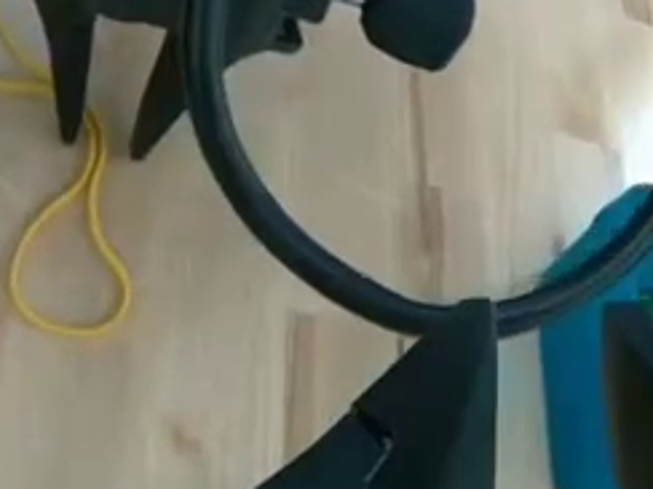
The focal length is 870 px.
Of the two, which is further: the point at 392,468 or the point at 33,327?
the point at 33,327

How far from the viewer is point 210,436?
0.294 metres

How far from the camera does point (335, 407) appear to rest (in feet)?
1.030

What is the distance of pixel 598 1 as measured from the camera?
47.2cm

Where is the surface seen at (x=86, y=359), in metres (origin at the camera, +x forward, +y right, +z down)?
(0.289, -0.072, 0.035)

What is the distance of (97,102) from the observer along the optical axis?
325mm

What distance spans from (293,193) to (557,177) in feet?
0.448

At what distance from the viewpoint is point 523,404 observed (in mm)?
345

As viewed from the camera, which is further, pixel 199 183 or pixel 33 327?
pixel 199 183

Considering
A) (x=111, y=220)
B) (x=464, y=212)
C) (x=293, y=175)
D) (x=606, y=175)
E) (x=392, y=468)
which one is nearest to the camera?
(x=392, y=468)

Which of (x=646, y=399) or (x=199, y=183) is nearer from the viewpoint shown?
(x=646, y=399)

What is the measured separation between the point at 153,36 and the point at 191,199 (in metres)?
0.069

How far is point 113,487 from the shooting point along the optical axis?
27.7cm

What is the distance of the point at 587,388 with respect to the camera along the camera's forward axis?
0.323 m

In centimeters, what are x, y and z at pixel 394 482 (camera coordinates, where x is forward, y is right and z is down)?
(6.3, 0.5, 1.7)

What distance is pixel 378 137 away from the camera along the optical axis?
369mm

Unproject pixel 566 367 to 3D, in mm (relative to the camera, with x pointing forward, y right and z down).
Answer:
(340, 96, 49)

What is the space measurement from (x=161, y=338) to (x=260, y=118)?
0.097 meters

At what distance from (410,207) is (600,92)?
0.150 m

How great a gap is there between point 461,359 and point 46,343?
223 mm

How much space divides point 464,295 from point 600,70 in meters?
0.173

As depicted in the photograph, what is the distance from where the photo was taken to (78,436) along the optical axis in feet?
0.916

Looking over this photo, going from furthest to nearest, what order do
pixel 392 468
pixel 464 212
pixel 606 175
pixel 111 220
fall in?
1. pixel 606 175
2. pixel 464 212
3. pixel 111 220
4. pixel 392 468
